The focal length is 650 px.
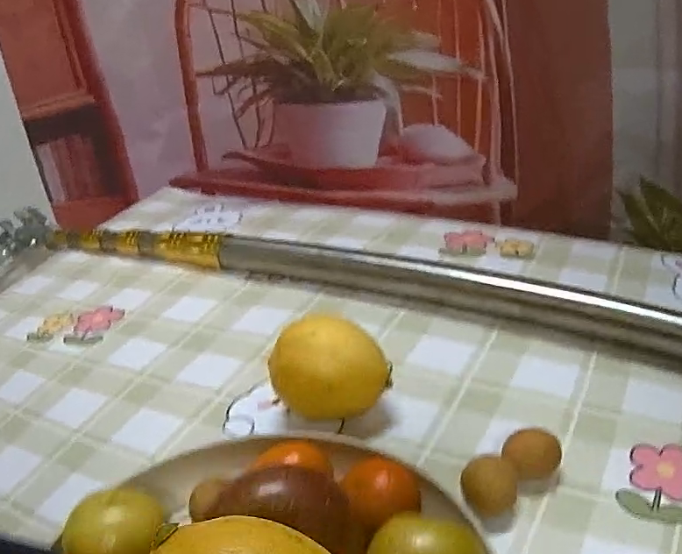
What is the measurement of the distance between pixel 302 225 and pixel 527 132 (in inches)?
11.70

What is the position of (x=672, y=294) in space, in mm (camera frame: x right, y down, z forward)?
(251, 1, 453)

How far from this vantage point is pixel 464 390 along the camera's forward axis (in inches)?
14.92

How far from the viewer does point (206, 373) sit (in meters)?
0.42

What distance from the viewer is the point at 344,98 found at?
2.623 feet

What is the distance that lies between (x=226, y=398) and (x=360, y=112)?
0.50m

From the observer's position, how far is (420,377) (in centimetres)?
39.4

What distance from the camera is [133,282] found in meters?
0.56

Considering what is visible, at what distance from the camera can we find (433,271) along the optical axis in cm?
45.7

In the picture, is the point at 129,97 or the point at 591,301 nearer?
the point at 591,301

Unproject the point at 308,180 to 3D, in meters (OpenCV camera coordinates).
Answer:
(-0.042, -0.131, 0.877)

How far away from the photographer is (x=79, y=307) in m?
0.54

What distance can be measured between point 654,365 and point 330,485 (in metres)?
0.25

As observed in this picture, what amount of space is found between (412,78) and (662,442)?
54.6cm

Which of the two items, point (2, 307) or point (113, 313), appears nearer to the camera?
point (113, 313)

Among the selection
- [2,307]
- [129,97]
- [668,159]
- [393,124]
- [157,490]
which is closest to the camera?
[157,490]

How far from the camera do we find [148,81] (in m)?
0.88

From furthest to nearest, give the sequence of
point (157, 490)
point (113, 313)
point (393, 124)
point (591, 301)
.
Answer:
point (393, 124) → point (113, 313) → point (591, 301) → point (157, 490)

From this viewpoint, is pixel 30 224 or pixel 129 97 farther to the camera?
pixel 129 97

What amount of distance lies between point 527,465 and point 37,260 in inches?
22.29

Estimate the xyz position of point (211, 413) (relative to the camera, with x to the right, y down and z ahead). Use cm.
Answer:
(-7.9, 8.2, 38.6)

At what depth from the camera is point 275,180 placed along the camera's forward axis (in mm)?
894

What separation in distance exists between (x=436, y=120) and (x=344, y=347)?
49.3 centimetres
